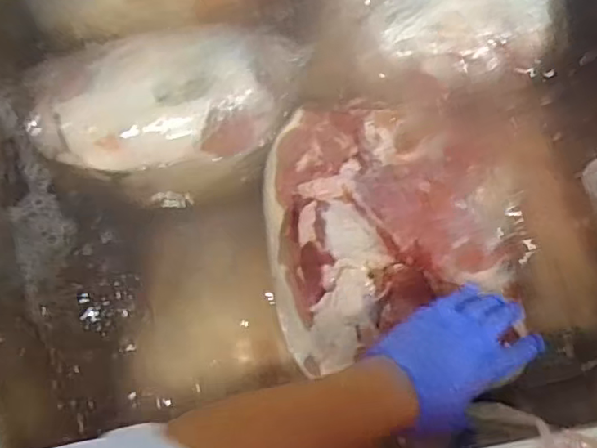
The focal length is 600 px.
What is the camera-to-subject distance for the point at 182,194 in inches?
27.04

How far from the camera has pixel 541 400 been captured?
26.85 inches

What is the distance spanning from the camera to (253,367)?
70.6 centimetres

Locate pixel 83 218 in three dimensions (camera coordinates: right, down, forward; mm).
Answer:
(-247, -6, 690)

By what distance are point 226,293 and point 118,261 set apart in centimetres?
13.3

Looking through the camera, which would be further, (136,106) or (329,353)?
(136,106)

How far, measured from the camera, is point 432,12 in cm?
67.4

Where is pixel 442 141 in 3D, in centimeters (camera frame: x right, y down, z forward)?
(16.4, -9.4, 68.8)

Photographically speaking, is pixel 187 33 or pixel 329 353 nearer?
pixel 329 353

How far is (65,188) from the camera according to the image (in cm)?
69.0

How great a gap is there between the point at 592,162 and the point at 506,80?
0.135 metres

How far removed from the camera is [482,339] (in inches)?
20.62

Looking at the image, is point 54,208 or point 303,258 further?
point 54,208

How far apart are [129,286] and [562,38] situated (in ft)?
1.864

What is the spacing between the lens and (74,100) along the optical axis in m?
0.682

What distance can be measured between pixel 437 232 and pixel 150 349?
0.349m

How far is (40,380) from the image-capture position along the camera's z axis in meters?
0.681

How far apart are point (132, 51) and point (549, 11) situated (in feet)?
1.528

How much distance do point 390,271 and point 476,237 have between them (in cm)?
12.1

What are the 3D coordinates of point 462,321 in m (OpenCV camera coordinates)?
(0.145, 0.087, 0.534)

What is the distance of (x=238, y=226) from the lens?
73.6 centimetres
